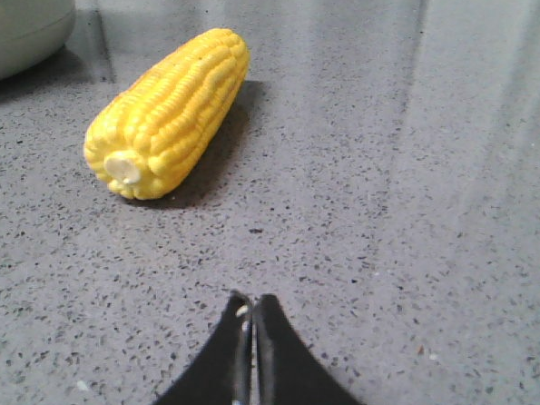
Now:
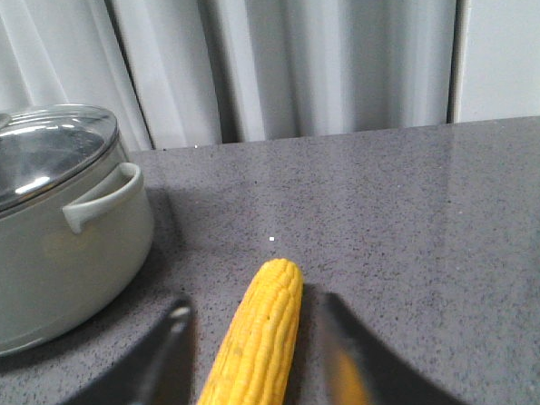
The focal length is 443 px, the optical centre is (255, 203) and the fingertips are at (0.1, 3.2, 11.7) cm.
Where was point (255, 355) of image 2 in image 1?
[178, 79]
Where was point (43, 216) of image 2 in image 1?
out of view
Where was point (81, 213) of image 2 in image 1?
out of view
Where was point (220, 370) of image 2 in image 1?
[131, 88]
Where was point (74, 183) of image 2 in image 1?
out of view
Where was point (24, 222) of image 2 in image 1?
out of view
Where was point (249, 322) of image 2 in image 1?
[175, 58]
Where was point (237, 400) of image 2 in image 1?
[147, 106]
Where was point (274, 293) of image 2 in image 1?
[211, 44]
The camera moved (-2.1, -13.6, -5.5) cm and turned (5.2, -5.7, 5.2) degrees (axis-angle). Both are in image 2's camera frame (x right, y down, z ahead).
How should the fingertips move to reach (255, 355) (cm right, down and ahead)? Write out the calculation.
Match in image 1: (178, 79)
Lens distortion: small
Without the rotation = (178, 79) rotated by (-5.2, 5.7, -5.2) degrees = (215, 128)
Shift in y = 128 - 355 = -227 px
Pixels from centre = 128 - 203 = -75 px
Depth = (focal length * move down - pixels from centre * move ahead) / shift = (443 * (-13.6) - (-75) * (-5.5)) / (-227) = (-6024.8 - 412.5) / (-227) = -6437.3 / (-227) = 28.4 cm
Right of the camera = (x - centre x) * depth / focal length = (255 - 255) * 28.4 / 443 = 0.0 cm
Down from the camera = (y - centre y) * depth / focal length = (355 - 203) * 28.4 / 443 = 9.7 cm
From the fingertips = (right, down, depth) - fingertips = (0.0, 9.7, 28.4) - (0.1, 3.2, 11.7) = (-0.1, 6.5, 16.7) cm
Is that point where the fingertips would close? no
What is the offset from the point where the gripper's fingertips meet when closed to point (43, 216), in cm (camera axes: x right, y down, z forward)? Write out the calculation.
Match in image 1: out of view, so can't triangulate
Estimated depth ~ 32.3 cm
Right of the camera = (x - centre x) * depth / focal length = (43 - 255) * 32.3 / 443 = -15.5 cm
Down from the camera = (y - centre y) * depth / focal length = (216 - 203) * 32.3 / 443 = 0.9 cm
From the fingertips = (right, down, depth) - fingertips = (-15.5, 0.9, 32.3) - (0.1, 3.2, 11.7) = (-15.6, -2.3, 20.6) cm
Is that point where the fingertips would close? no
